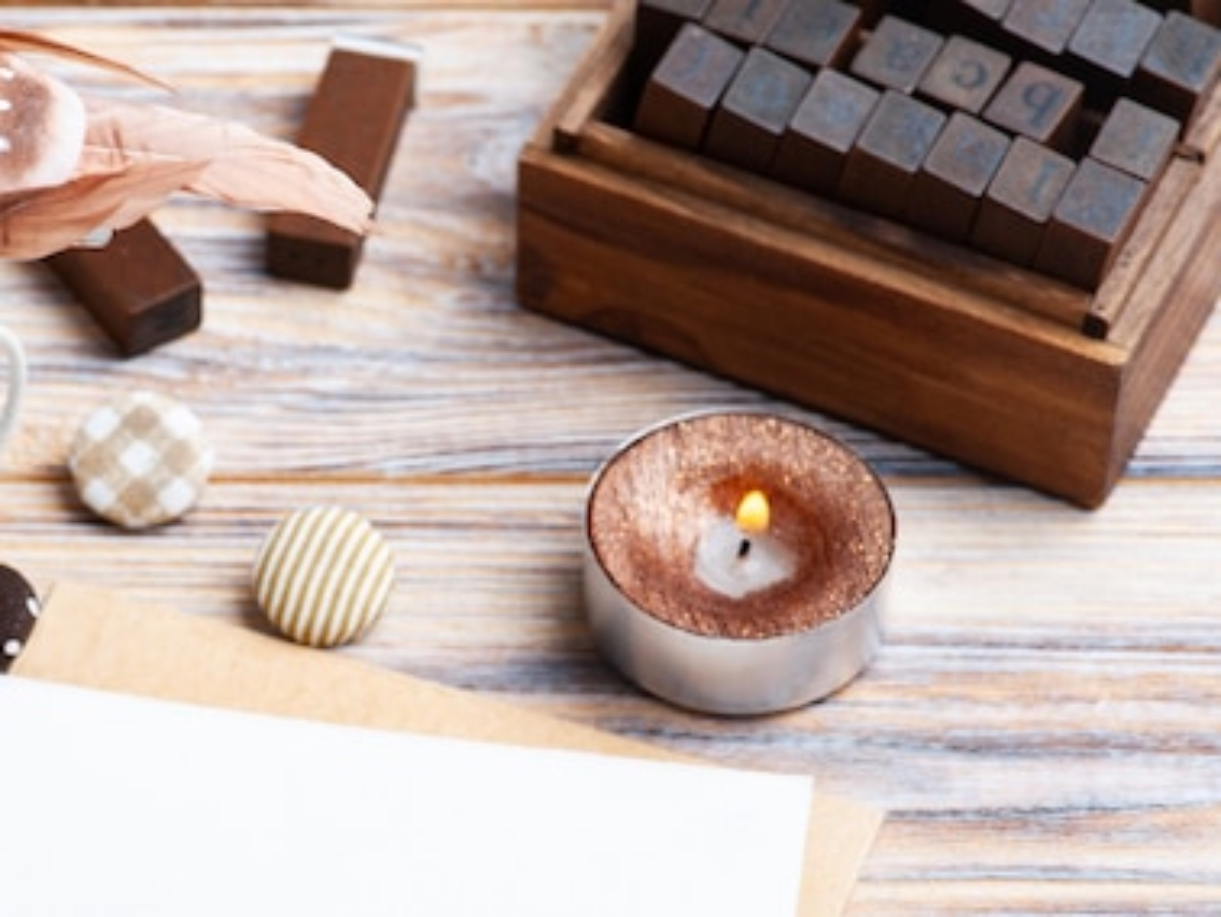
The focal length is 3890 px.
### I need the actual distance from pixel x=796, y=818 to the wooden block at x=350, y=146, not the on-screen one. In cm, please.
It comes to 11.9 cm.

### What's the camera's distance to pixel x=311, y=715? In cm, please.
50.2 cm, roughly.

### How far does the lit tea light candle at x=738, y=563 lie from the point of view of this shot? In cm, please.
About 50.3 cm from the camera.

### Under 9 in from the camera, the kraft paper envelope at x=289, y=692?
no

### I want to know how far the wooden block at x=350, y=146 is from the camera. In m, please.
Roughly 0.542 m from the viewpoint.

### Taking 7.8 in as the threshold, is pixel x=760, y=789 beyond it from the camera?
yes

